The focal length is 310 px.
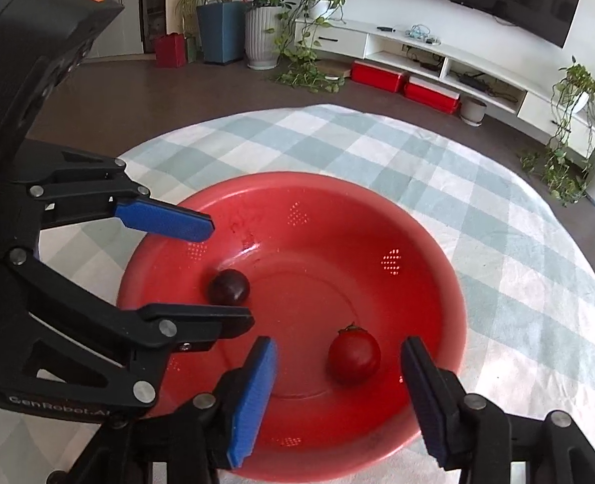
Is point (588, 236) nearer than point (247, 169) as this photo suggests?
No

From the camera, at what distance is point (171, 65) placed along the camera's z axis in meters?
2.211

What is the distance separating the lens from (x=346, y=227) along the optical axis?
0.222m

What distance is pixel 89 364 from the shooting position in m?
0.067

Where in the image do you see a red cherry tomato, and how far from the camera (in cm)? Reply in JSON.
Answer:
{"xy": [354, 357], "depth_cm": 16.5}

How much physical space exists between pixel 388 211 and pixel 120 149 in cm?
155.3

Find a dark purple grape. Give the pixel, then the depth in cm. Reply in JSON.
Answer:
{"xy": [228, 287], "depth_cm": 19.4}

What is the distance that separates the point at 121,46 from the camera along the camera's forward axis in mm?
2644

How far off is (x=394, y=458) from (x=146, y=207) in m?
0.199

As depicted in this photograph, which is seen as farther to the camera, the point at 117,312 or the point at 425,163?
the point at 425,163

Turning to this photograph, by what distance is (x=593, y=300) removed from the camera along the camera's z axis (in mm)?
218

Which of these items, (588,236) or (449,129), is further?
(449,129)

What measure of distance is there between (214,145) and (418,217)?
0.249 metres

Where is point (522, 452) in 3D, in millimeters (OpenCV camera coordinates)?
(59, 56, 50)

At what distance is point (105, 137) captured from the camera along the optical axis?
57.08 inches

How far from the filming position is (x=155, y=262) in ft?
0.562

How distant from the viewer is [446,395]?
2.86 inches

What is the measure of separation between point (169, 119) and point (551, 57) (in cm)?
232.3

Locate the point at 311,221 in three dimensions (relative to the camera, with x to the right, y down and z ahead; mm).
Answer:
(11, -15, 230)
